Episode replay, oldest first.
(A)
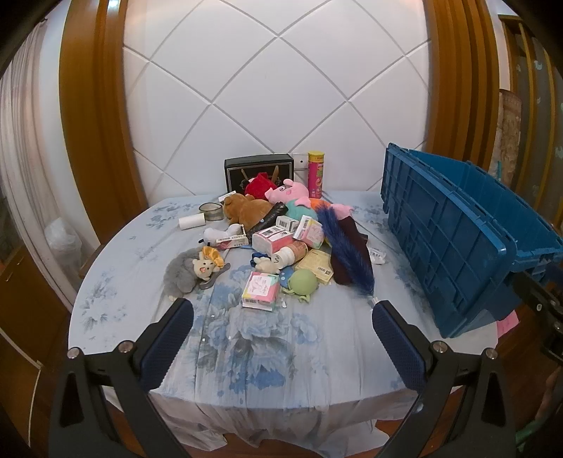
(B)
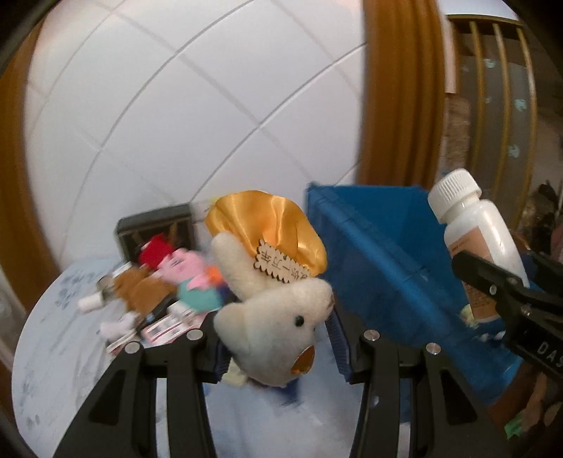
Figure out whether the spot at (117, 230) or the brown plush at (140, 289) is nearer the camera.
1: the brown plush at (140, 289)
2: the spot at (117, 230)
1: the brown plush at (140, 289)
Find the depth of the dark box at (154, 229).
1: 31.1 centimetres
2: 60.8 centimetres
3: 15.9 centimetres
2: 60.8 centimetres
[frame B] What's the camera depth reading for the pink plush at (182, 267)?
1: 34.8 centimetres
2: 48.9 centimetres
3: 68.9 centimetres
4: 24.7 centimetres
2: 48.9 centimetres
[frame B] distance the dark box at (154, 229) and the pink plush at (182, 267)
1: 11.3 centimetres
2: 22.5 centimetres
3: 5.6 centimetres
2: 22.5 centimetres
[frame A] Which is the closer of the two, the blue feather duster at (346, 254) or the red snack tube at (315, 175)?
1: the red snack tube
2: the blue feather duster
2: the blue feather duster
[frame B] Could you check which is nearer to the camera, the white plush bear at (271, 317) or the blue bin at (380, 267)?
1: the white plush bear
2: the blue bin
1: the white plush bear
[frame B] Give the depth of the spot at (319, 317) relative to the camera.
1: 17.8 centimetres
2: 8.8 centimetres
2: 8.8 centimetres
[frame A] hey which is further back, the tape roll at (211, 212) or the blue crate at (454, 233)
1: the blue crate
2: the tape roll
2: the tape roll
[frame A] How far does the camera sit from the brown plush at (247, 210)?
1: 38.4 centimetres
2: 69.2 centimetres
2: 69.2 centimetres
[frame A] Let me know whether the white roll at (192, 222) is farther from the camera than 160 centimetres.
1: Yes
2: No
2: No
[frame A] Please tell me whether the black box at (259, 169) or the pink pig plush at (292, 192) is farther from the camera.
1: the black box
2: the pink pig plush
1: the black box
